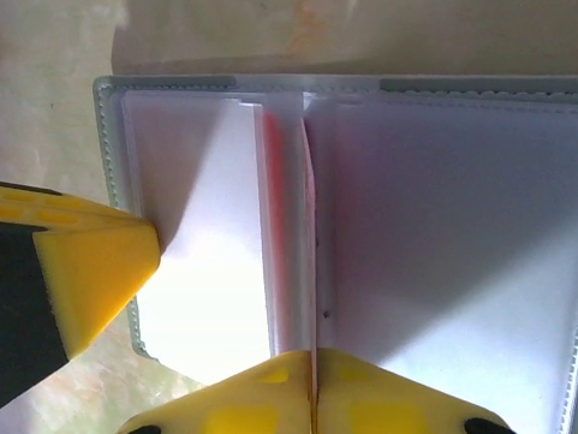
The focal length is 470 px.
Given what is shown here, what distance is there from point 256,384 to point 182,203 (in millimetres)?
76

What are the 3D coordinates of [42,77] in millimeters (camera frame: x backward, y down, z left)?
(-178, -54, 95)

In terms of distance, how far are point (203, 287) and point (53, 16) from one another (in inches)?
4.32

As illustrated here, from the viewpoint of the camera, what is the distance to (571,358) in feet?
0.307

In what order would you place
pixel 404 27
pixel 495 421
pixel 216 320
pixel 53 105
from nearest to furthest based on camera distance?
pixel 495 421
pixel 404 27
pixel 216 320
pixel 53 105

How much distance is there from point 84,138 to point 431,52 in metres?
0.133

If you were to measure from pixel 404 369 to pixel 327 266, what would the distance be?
0.032 m

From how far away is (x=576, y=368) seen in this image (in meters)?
0.094

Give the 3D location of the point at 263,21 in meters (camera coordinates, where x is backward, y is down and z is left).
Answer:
(-0.115, -0.049, 0.006)

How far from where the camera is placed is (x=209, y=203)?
135mm

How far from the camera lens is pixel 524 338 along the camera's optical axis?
0.098 metres

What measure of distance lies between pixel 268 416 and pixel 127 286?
0.263 feet

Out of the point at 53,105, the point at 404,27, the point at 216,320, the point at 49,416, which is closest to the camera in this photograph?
the point at 404,27

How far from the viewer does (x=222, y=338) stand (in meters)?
0.155

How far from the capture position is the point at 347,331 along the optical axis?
0.405 feet

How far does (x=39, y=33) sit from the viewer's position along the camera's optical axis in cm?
17.1

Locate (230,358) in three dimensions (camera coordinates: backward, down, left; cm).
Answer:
(-15.7, 4.6, 1.9)

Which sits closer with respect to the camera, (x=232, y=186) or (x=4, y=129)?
(x=232, y=186)

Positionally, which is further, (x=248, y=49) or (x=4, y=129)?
(x=4, y=129)

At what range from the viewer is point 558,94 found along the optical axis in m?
0.084

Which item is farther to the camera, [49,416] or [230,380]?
[49,416]

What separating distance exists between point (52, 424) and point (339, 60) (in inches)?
11.02

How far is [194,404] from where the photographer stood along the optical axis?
0.072 m
